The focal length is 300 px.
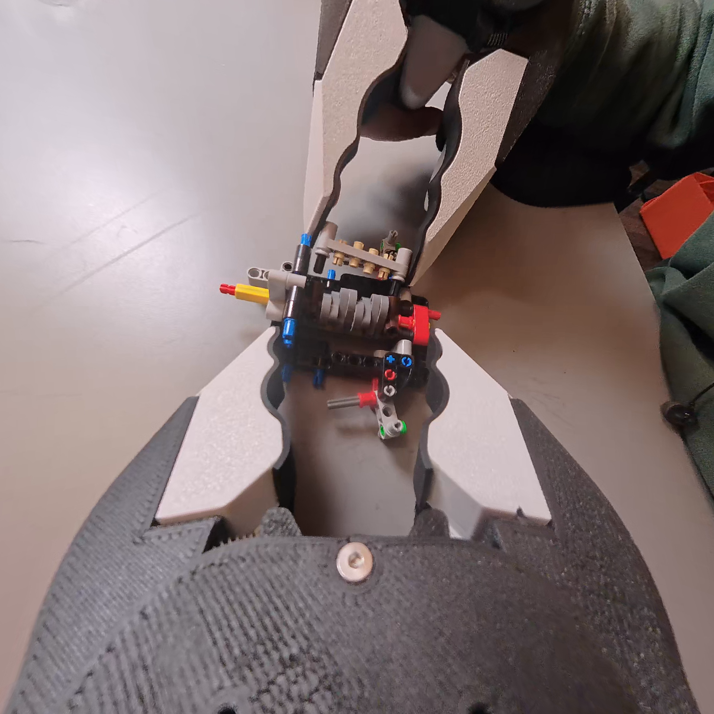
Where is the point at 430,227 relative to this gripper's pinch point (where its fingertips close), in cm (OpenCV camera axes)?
(3.5, -4.7, -1.1)

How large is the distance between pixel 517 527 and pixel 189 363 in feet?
0.475

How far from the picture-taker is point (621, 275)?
0.265 meters

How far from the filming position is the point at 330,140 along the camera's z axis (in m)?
0.129

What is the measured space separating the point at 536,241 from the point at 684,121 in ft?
0.528

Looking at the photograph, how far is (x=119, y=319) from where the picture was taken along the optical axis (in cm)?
14.5

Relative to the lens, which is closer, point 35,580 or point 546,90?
point 35,580

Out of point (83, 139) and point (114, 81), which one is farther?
point (114, 81)

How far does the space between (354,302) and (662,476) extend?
22.6cm

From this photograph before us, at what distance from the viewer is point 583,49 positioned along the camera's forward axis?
0.208 m

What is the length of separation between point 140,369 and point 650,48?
401mm

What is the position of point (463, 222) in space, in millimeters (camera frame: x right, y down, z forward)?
(85, -107, 238)

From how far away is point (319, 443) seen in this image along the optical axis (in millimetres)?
146

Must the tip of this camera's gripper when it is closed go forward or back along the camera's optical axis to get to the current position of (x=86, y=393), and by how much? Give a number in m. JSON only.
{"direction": "back", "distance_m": 0.023}

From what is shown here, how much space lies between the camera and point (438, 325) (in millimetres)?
193

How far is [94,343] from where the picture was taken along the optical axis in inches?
5.41

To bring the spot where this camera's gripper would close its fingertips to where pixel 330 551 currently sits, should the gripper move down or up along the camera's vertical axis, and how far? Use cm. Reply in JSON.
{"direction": "down", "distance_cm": 4.8}

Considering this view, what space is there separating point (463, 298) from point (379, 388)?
0.104 metres

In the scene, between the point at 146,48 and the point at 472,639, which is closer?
the point at 472,639

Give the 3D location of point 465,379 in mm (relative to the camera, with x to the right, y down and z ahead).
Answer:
(36, 7, 99)

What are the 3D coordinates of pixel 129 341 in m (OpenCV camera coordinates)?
(-0.108, -0.007, 0.142)

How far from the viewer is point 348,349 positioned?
0.163 meters

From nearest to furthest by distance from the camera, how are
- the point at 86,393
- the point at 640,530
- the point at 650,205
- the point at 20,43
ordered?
the point at 86,393 < the point at 640,530 < the point at 20,43 < the point at 650,205

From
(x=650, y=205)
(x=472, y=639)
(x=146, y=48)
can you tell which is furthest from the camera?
(x=650, y=205)

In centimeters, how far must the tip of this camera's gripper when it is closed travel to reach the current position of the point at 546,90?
13.2

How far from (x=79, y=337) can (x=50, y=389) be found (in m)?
0.025

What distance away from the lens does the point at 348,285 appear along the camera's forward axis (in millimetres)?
157
